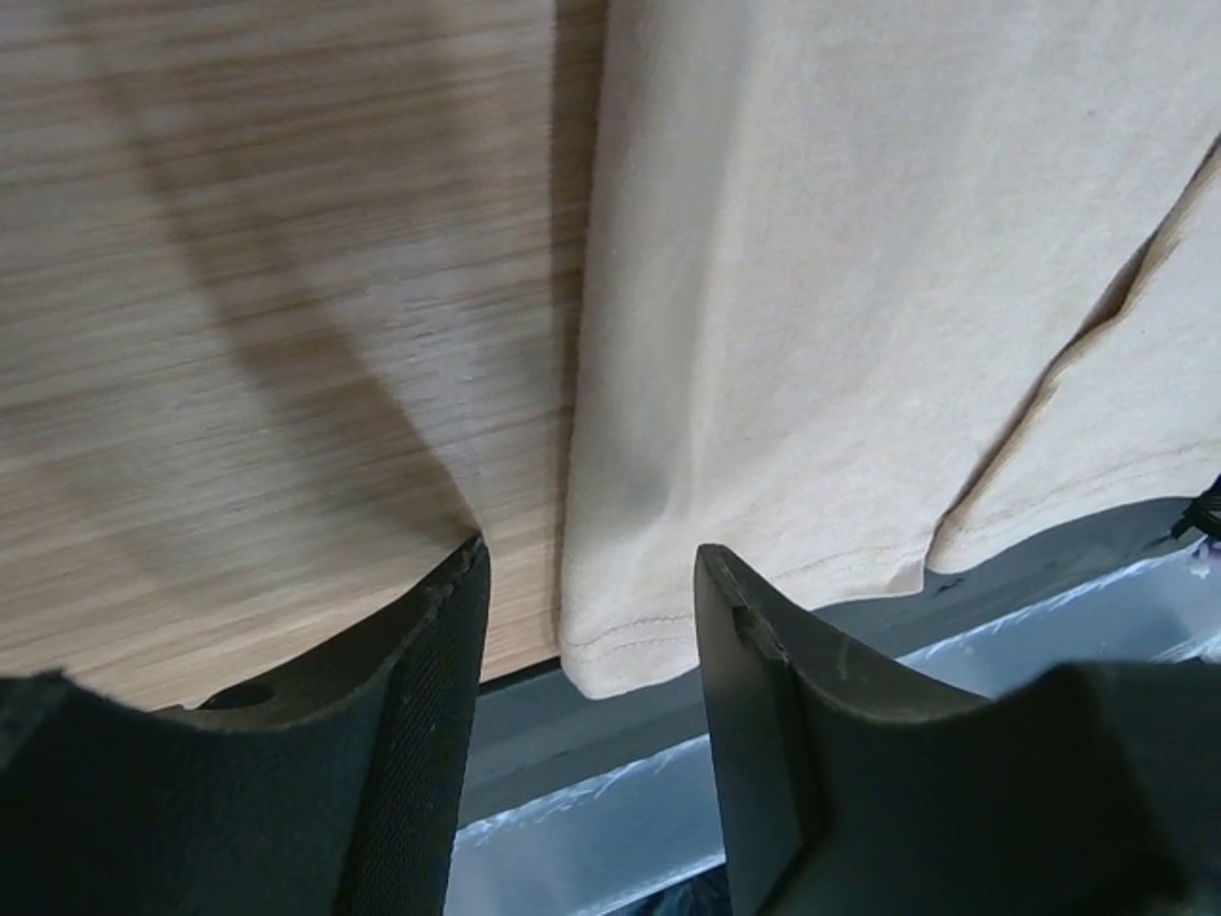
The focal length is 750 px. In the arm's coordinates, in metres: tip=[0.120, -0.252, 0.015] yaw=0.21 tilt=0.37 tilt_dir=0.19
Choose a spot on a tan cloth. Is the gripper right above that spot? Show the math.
Tan cloth: at (867, 208)
Where the gripper would land: (588, 537)
Gap right in the picture ≈ 0.048 m
Gap up in the picture ≈ 0.063 m
Picture right, in the arm's axes = (cos(yaw), sin(yaw)) = (cos(0.21), sin(0.21)) = (0.978, 0.208)
Picture up, in the arm's axes = (-sin(yaw), cos(yaw)) = (-0.208, 0.978)
Move = gap right × picture right + gap up × picture up = 0.048 × (0.978, 0.208) + 0.063 × (-0.208, 0.978) = (0.034, 0.072) m
New position = tip + move = (0.120, -0.252) + (0.034, 0.072) = (0.154, -0.180) m
Length of the move = √(0.034² + 0.072²) = 0.080 m
Lined up (within 0.02 m)? 0.080 ≥ 0.02, so no
